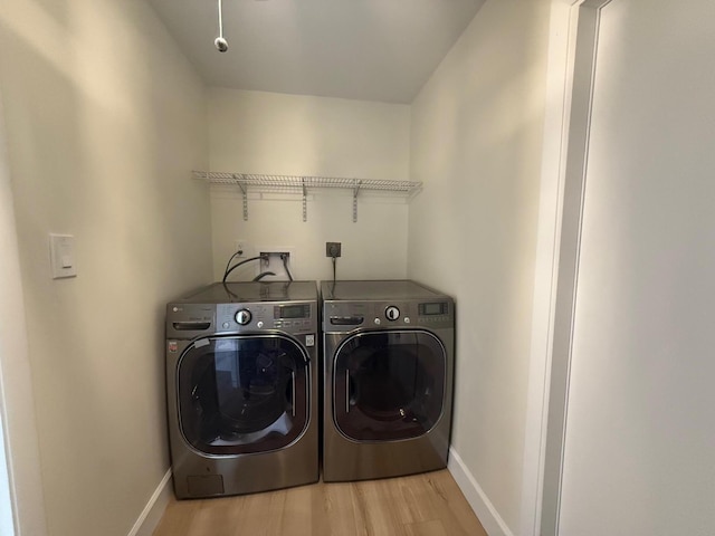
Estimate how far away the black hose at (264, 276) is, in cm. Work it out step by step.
Endpoints: (252, 280), (275, 273)
Real size ≈ 16.7 cm
Apparent size = √((275 - 252)² + (280 - 273)²) = 24 px
Focal length ≈ 280 px
Depth = focal length × real size / apparent size = 280 × 16.7 / 24 = 194.8 cm
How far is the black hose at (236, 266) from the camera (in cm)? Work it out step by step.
Endpoints: (221, 281), (261, 256)
Real size ≈ 32.5 cm
Apparent size = √((261 - 221)² + (281 - 256)²) = 47 px
Depth = focal length × real size / apparent size = 280 × 32.5 / 47 = 193.6 cm
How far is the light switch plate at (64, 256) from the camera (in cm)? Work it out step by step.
Endpoints: (60, 233), (64, 278)
Real size ≈ 12.3 cm
Apparent size = √((64 - 60)² + (278 - 233)²) = 45 px
Depth = focal length × real size / apparent size = 280 × 12.3 / 45 = 76.5 cm
